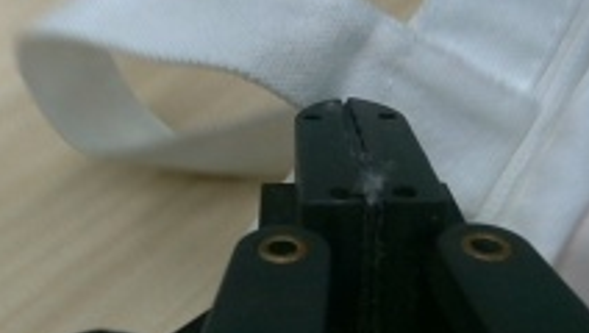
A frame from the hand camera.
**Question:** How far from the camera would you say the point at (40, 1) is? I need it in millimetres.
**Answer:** Its depth is about 220 mm.

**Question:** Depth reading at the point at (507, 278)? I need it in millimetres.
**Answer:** 70 mm or so.

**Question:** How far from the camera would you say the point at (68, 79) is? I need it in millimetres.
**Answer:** Its depth is about 172 mm.

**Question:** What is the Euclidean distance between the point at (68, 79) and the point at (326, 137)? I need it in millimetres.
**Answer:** Approximately 99 mm.

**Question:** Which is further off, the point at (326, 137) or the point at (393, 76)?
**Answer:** The more distant is the point at (393, 76).

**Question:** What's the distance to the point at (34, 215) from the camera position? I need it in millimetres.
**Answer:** 178 mm from the camera.

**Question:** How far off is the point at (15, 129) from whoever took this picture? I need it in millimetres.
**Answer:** Depth: 193 mm.

